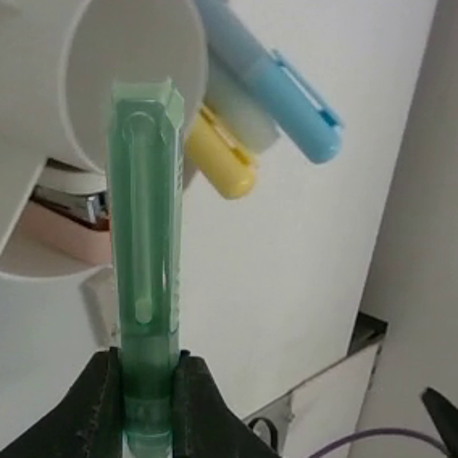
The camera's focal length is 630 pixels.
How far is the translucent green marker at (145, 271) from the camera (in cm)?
12.0
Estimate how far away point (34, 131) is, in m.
0.187
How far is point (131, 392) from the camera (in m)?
0.132
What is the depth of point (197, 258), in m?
0.449
